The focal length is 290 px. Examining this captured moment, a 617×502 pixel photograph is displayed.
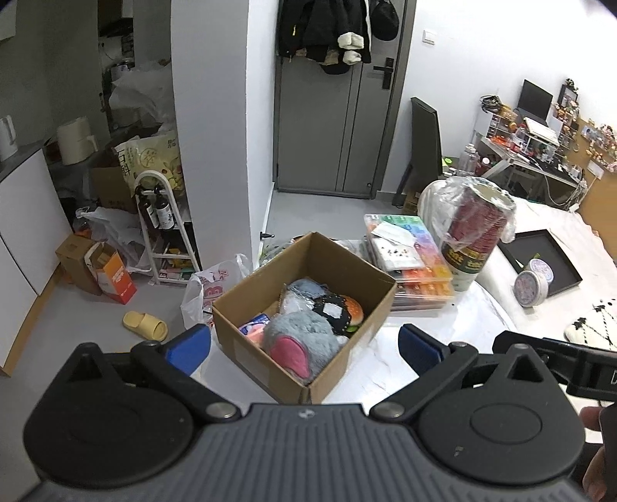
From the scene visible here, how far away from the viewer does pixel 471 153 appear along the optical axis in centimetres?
145.5

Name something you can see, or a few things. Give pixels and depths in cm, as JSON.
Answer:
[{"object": "pink ear", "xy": [291, 356], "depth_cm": 30.3}, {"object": "burger-shaped plush", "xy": [354, 311], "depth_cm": 41.4}, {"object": "round white table", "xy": [443, 328], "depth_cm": 45.1}, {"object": "cardboard box", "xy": [266, 363], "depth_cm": 29.8}]

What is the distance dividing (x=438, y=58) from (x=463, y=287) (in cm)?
164.7

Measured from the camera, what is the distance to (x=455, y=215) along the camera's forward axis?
17.29 inches

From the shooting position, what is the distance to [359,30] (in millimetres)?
1113

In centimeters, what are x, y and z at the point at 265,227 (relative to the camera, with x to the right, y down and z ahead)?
(-23.0, -17.5, 165.2)

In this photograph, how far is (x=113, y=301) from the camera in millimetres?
1223

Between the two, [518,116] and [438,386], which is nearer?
[438,386]

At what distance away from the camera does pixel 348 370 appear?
38.7 cm

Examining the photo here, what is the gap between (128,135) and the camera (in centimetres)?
144.3

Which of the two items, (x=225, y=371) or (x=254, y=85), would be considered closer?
(x=225, y=371)

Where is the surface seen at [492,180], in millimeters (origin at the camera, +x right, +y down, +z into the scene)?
(1331, -546, 1676)

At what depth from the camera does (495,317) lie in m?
0.473

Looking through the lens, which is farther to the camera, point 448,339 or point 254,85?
point 254,85

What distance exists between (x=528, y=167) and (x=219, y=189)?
5.798ft

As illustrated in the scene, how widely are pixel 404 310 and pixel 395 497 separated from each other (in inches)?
18.61

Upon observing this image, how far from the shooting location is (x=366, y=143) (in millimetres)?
1816

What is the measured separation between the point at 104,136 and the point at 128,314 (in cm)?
127.8
